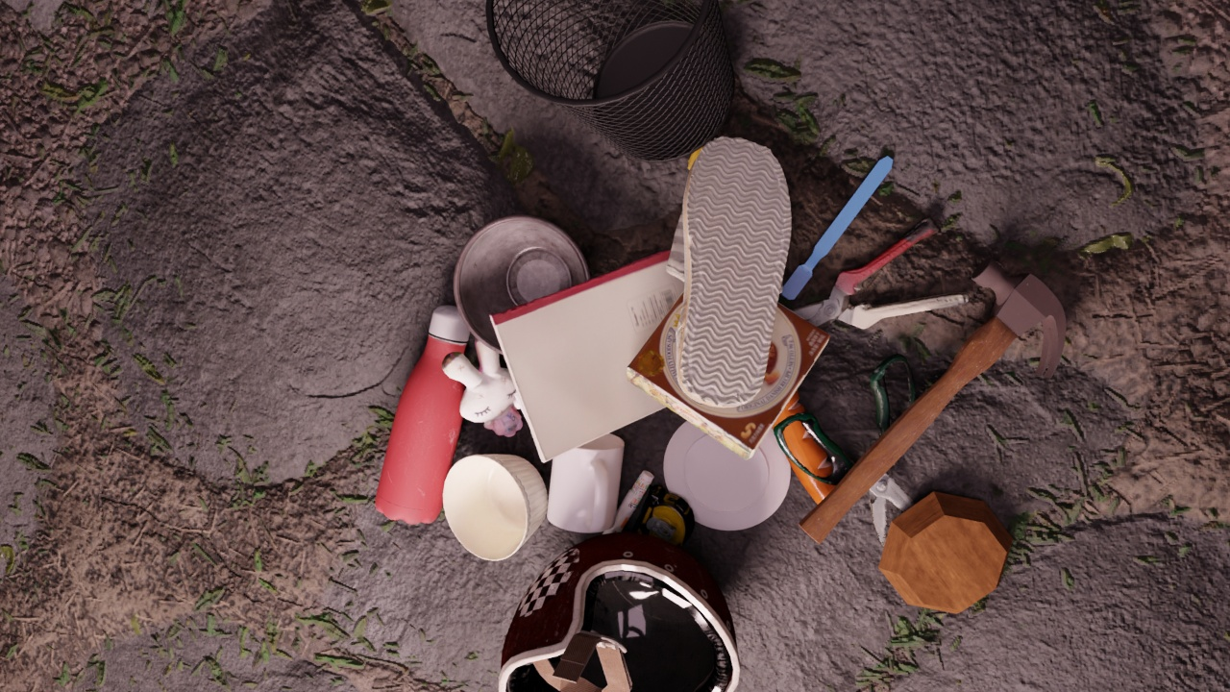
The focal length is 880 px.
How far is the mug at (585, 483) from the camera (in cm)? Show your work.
Edge pixels: (598, 438), (598, 533)
Physical span ≈ 9.9 cm
Apparent span = 533 - 438 = 95 px
Distance from the camera = focal length · physical span / apparent span = 880 · 9.9 / 95 = 91.7 cm
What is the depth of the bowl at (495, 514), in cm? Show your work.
Edge pixels: (494, 454), (494, 561)
Physical span ≈ 11.7 cm
Apparent span = 561 - 454 = 107 px
Distance from the camera = focal length · physical span / apparent span = 880 · 11.7 / 107 = 96.2 cm
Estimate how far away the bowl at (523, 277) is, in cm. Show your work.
Edge pixels: (459, 313), (563, 231)
Physical span ≈ 13.8 cm
Apparent span = √((563 - 459)² + (313 - 231)²) = 132 px
Distance from the camera = focal length · physical span / apparent span = 880 · 13.8 / 132 = 92.0 cm
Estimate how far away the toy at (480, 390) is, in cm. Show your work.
Edge pixels: (475, 341), (514, 435)
Physical span ≈ 11.0 cm
Apparent span = √((514 - 475)² + (435 - 341)²) = 102 px
Distance from the camera = focal length · physical span / apparent span = 880 · 11.0 / 102 = 94.9 cm
